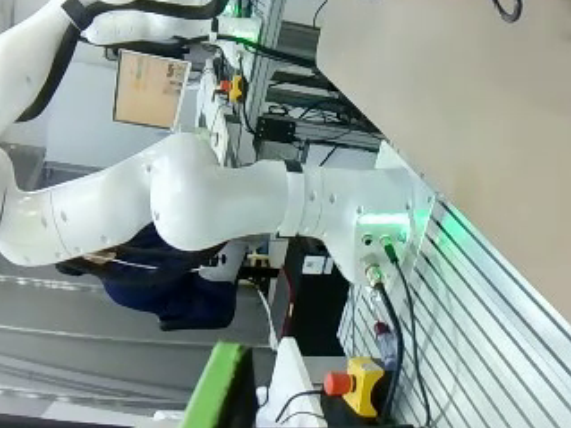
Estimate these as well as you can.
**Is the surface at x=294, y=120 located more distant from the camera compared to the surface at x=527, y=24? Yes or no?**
yes

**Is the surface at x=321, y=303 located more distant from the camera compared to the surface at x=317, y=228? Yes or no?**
yes

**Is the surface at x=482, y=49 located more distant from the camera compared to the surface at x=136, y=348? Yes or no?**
no

